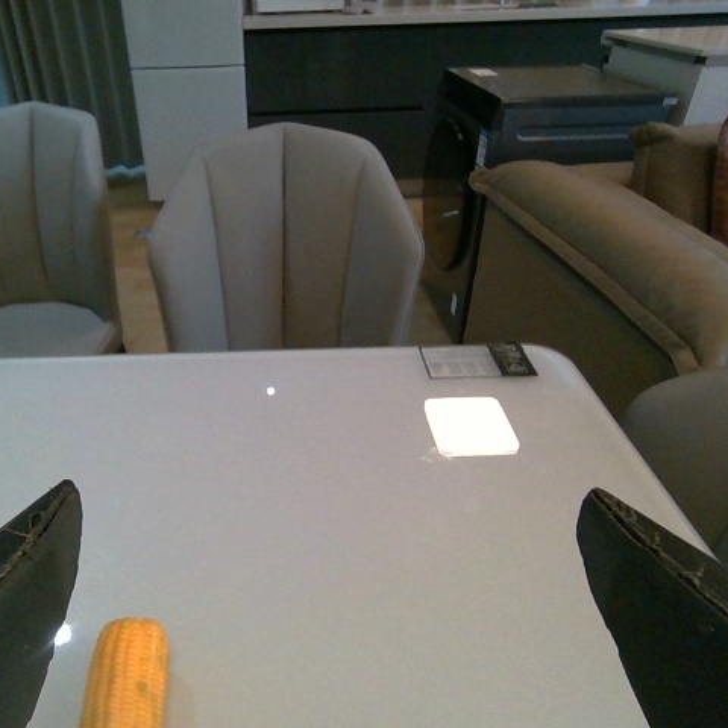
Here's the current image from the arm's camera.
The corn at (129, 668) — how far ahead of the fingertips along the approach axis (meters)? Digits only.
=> 0.156
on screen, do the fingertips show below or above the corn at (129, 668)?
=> above
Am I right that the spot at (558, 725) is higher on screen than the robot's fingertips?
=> no
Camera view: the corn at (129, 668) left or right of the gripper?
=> left
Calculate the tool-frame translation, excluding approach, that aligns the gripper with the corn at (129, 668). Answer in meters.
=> left: 0.102, down: 0.280
